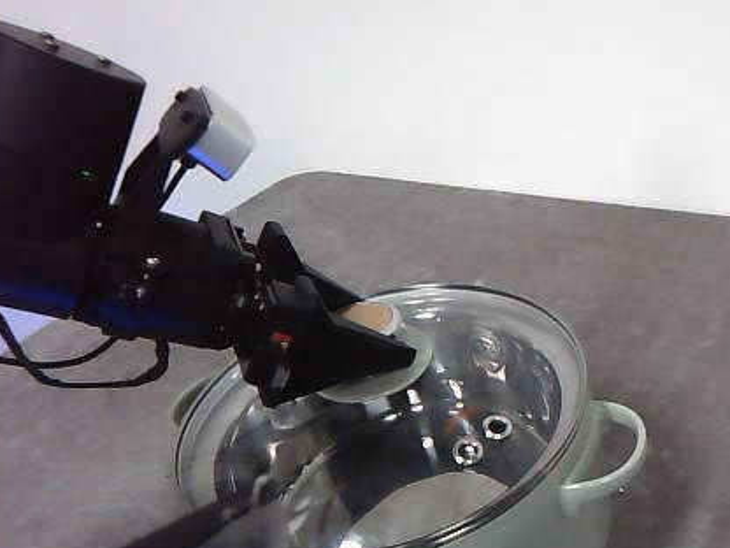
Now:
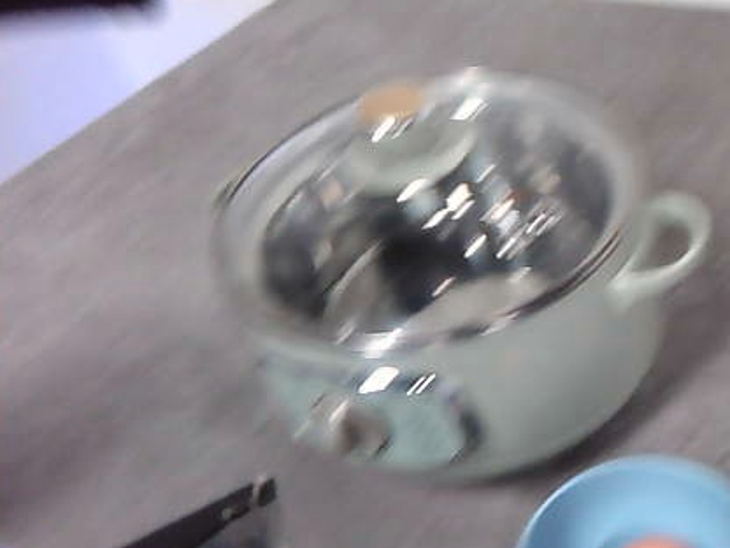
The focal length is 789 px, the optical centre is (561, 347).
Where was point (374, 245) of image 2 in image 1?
[327, 446]
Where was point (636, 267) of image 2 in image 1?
[583, 470]
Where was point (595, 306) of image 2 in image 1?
[544, 512]
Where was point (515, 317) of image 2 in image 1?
[463, 530]
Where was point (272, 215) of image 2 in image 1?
[231, 421]
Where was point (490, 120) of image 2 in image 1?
[443, 330]
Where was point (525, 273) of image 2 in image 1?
[477, 469]
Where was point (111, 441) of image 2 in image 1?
out of view
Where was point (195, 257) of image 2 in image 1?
[150, 454]
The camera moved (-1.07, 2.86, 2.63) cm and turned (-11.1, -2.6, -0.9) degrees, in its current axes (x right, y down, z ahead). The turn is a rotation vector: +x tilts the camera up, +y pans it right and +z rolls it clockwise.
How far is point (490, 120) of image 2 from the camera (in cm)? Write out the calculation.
Same point in image 1: (443, 330)
Lens distortion: small
Corrected for the turn = (443, 330) rotated by (11.1, 2.6, 0.9) degrees = (479, 173)
Shift in y = 173 − 120 = 53 px
Pixels from centre = 173 − 347 = -174 px
Depth = (focal length × move down − pixels from centre × move ahead) ÷ shift = (789 × 2.86 − (-174) × 2.63) ÷ 53 = (2256.54 − (-457.62)) ÷ 53 = 2714.16 ÷ 53 = 51.2 cm
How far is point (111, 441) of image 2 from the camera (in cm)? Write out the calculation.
Same point in image 1: out of view, so can't triangulate
Depth by eye ≈ 53.6 cm
